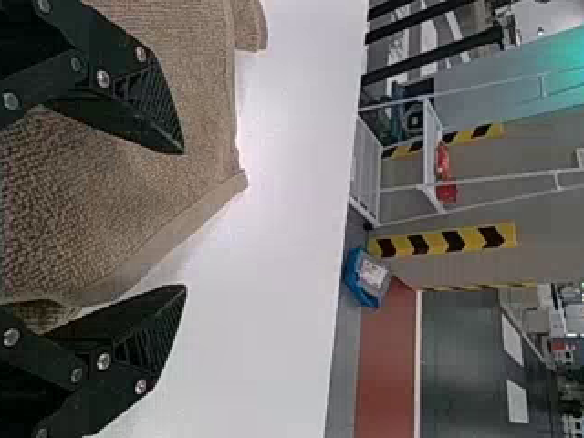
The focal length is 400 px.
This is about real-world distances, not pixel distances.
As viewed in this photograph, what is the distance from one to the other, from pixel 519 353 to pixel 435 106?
20.041ft

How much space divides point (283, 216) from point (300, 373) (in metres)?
0.133

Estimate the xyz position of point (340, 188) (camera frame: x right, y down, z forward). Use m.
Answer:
(0.053, -0.033, 0.428)

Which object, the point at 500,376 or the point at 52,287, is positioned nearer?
the point at 52,287

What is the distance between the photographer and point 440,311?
11.022ft

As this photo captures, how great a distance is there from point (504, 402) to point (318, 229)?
236.41 inches

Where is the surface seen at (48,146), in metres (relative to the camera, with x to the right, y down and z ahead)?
(-0.100, -0.030, 0.172)

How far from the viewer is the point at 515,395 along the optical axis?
5728 mm

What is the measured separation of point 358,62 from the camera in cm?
51.4

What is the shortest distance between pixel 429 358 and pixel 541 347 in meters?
8.474

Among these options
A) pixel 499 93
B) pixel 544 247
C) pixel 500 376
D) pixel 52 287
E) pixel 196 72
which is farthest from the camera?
pixel 500 376

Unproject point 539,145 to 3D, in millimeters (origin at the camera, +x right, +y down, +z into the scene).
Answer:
(1269, -380, 1913)

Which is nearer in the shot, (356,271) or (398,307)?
(356,271)

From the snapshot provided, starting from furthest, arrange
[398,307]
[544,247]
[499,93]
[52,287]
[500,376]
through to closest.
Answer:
1. [500,376]
2. [398,307]
3. [499,93]
4. [544,247]
5. [52,287]

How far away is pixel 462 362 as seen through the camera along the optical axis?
3703 millimetres

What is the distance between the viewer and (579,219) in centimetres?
165.6

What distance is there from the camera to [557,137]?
187.0cm

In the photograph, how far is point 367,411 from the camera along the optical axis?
6.730 feet

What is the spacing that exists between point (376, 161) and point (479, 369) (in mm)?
3145

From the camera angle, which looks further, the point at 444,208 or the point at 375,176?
the point at 375,176

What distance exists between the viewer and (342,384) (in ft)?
6.198

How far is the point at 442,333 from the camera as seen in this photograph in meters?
3.303

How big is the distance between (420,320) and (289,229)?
2861 millimetres
